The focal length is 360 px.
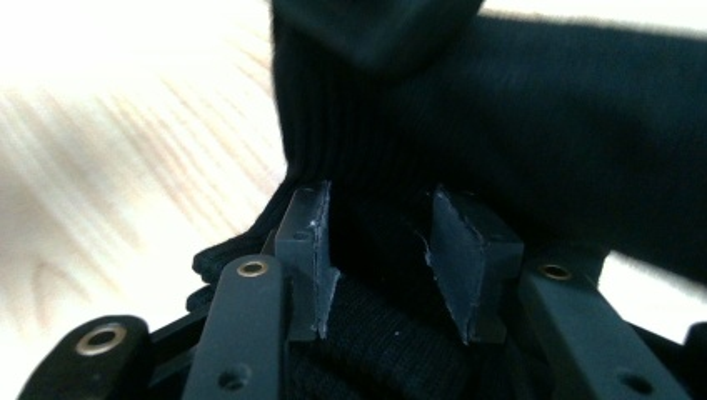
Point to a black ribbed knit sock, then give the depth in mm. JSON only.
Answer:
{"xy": [501, 107], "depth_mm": 66}

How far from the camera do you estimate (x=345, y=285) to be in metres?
0.095

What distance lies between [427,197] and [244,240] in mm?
53

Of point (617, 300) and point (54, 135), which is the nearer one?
point (617, 300)

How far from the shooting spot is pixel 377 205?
0.330ft

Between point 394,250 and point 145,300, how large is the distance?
0.080 m

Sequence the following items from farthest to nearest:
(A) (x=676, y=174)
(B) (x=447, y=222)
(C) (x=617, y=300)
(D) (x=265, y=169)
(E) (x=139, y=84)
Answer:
1. (E) (x=139, y=84)
2. (D) (x=265, y=169)
3. (C) (x=617, y=300)
4. (B) (x=447, y=222)
5. (A) (x=676, y=174)

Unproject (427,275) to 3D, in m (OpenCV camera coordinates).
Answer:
(0.019, 0.020, 0.093)

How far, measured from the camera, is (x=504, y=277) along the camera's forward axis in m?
0.066

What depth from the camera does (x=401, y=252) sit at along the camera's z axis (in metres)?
0.096

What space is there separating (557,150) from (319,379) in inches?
2.88

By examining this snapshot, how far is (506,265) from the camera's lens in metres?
0.066

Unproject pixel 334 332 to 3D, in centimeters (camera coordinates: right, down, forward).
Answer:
(-0.4, 3.2, 8.7)

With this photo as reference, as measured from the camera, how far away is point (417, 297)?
0.300ft

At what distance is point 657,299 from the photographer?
0.107 metres

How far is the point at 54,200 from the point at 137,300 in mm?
57

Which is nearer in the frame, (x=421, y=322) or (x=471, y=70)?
(x=471, y=70)

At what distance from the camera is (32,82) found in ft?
0.540
